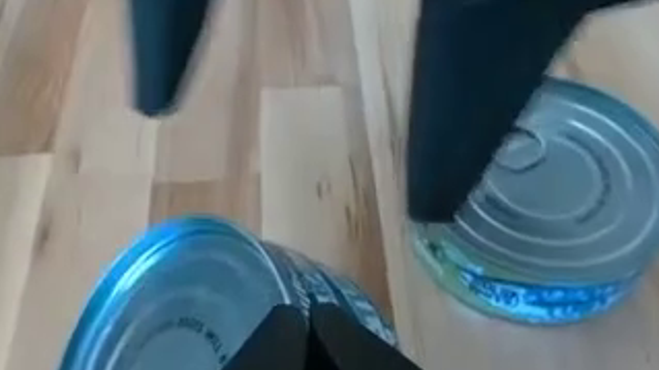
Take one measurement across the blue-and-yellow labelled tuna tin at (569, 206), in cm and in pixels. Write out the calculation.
Real size: about 8.5 cm
Opposite edges: (478, 307), (648, 120)
Apparent size = sqrt((648 - 478)^2 + (307 - 120)^2) = 253 px
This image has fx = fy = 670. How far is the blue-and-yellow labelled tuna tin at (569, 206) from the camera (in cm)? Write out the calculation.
Distance from the camera = focal length * real size / apparent size = 670 * 8.5 / 253 = 22.5 cm
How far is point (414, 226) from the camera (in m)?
0.230
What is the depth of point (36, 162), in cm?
27.9
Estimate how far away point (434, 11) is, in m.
0.153
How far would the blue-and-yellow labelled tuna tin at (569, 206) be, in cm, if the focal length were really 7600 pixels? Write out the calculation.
Distance from the camera = focal length * real size / apparent size = 7600 * 8.5 / 253 = 255.3 cm
